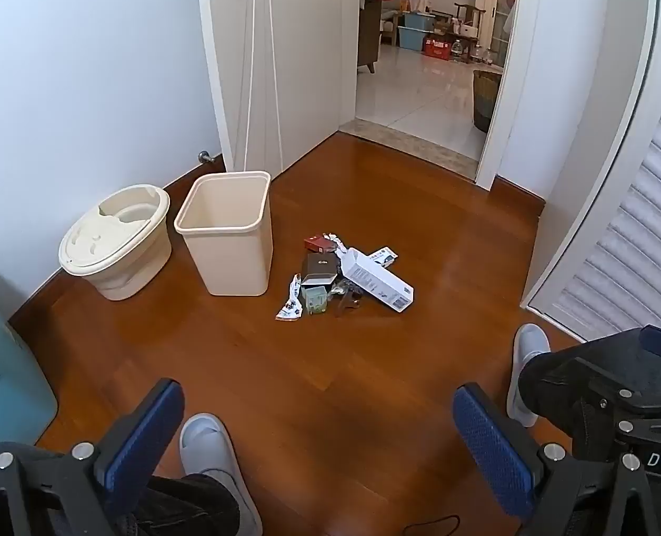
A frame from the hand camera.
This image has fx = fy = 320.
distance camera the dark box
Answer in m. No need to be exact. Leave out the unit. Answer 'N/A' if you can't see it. 0.85
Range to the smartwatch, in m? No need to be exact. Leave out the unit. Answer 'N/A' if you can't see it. N/A
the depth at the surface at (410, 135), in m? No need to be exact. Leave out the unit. 1.68
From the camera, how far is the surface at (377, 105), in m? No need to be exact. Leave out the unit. 2.01
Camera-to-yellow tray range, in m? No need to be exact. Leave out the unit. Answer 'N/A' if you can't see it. N/A
